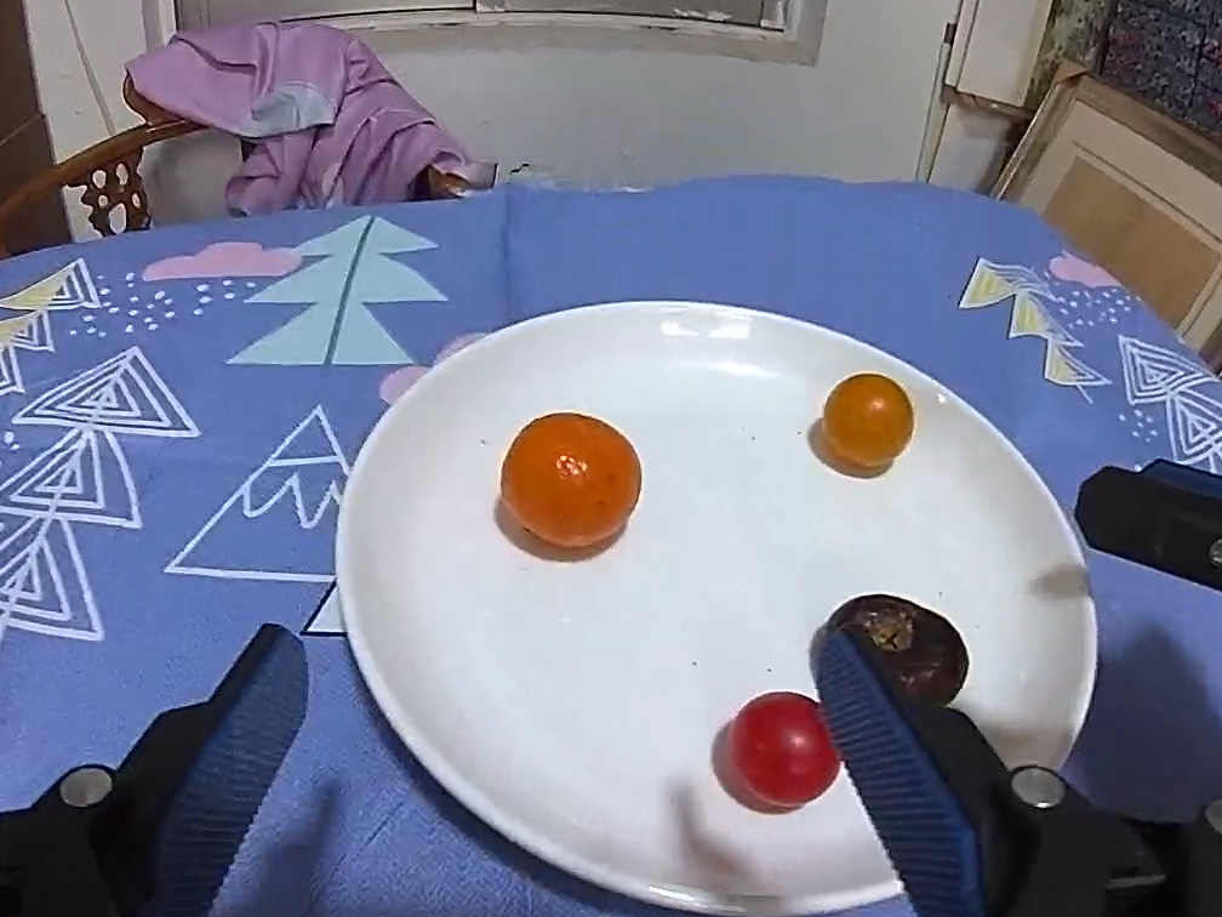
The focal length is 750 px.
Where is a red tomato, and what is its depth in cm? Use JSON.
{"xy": [784, 755], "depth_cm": 17.0}
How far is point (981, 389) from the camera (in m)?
0.351
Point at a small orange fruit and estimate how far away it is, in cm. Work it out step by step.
Location: (569, 480)
Edge pixels: (509, 449), (630, 510)
Apparent size = sqrt((630 - 509)**2 + (510 - 449)**2) = 136 px
Physical size ~ 4.4 cm
Distance = focal length * physical size / apparent size = 750 * 4.4 / 136 = 24.3 cm
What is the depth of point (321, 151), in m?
0.855
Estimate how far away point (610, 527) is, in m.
0.241
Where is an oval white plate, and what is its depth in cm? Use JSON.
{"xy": [569, 700], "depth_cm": 21.1}
